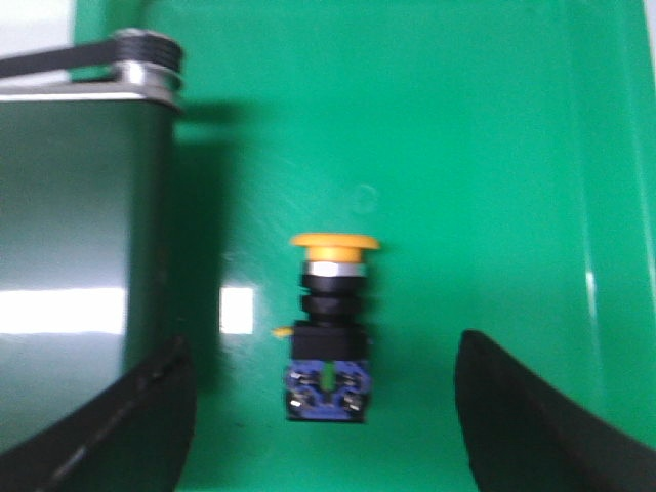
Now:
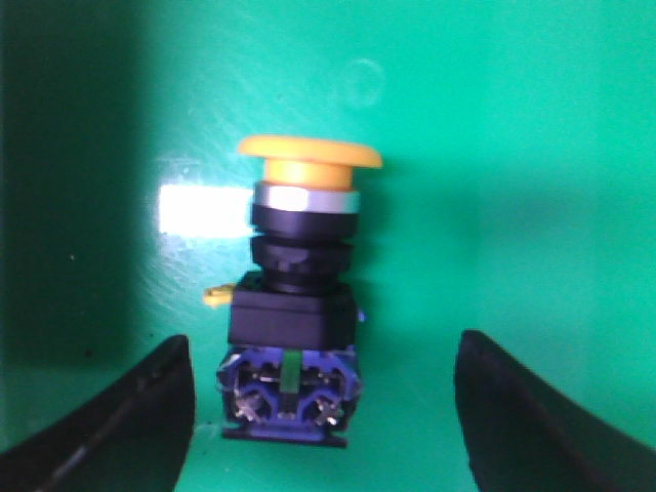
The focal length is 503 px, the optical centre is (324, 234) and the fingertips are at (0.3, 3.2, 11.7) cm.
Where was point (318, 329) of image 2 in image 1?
[344, 347]
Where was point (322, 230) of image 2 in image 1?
[345, 286]
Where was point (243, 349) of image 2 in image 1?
[298, 362]
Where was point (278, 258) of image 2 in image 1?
[318, 305]
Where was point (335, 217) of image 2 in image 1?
[353, 278]
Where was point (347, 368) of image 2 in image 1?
[364, 372]
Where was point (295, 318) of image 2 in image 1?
[330, 340]
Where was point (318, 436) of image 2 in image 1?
[346, 416]
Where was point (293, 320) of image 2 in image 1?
[329, 342]
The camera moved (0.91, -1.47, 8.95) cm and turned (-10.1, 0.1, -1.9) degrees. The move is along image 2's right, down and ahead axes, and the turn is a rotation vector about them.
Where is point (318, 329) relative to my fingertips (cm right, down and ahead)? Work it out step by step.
Same point in image 1: (344, 347)
Lens distortion: small
With the camera's turn undone = (344, 347) rotated by (10.1, -0.1, 1.9) degrees = (340, 257)
Shift in y = 257 − 329 = -72 px
Pixels from centre = 257 − 234 = 23 px
Depth = (focal length × move down − pixels from centre × move ahead) / shift = (503 × (-1.47) − 23 × 8.95) / (-72) = (-739.41 − 205.85) / (-72) = -945.26 / (-72) = 13.1 cm
Right of the camera = (x − centre x) × depth / focal length = (318 − 324) × 13.1 / 503 = -0.2 cm
Down from the camera = (y − centre y) × depth / focal length = (329 − 234) × 13.1 / 503 = 2.5 cm
From the fingertips = (right, down, depth) − fingertips = (-0.2, 2.5, 13.1) − (0.3, 3.2, 11.7) = (-0.5, -0.7, 1.4) cm
Between the fingers? no
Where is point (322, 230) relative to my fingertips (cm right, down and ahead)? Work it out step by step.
Same point in image 1: (345, 286)
Lens distortion: small
With the camera's turn undone = (345, 286) rotated by (10.1, -0.1, 1.9) degrees = (344, 198)
Shift in y = 198 − 230 = -32 px
Pixels from centre = 198 − 234 = -36 px
Depth = (focal length × move down − pixels from centre × move ahead) / shift = (503 × (-1.47) − (-36) × 8.95) / (-32) = (-739.41 − (-322.2)) / (-32) = -417.21 / (-32) = 13.0 cm
Right of the camera = (x − centre x) × depth / focal length = (322 − 324) × 13.0 / 503 = -0.1 cm
Down from the camera = (y − centre y) × depth / focal length = (230 − 234) × 13.0 / 503 = -0.1 cm
From the fingertips = (right, down, depth) − fingertips = (-0.1, -0.1, 13.0) − (0.3, 3.2, 11.7) = (-0.4, -3.3, 1.3) cm
Between the fingers? no
